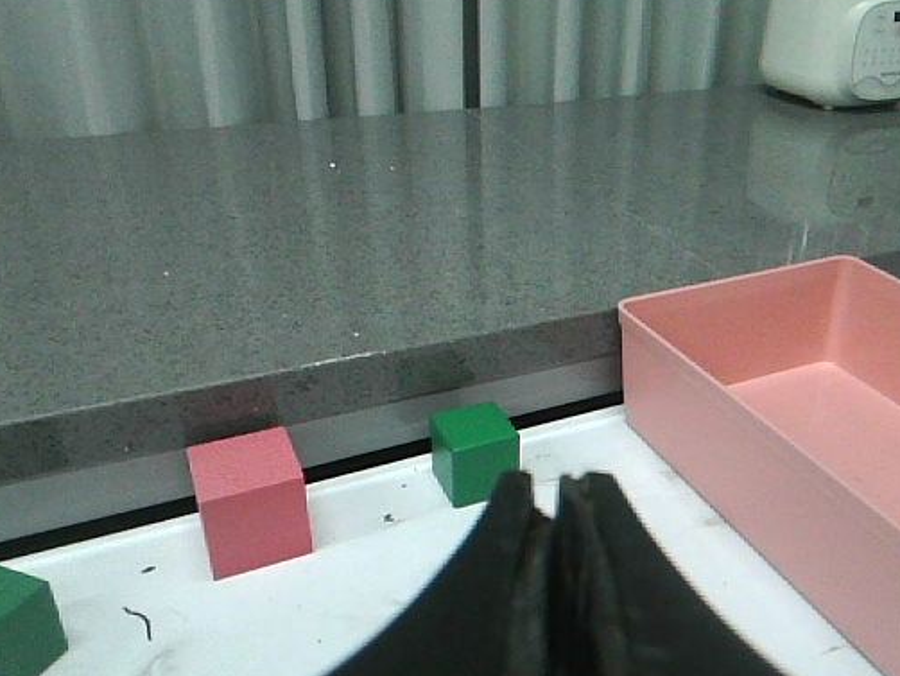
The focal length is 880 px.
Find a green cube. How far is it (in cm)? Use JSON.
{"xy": [475, 436], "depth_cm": 59.3}
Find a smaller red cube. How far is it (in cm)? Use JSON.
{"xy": [248, 477], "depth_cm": 52.8}
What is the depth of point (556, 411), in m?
0.708
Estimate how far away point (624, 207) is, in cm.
87.4
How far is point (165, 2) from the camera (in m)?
1.016
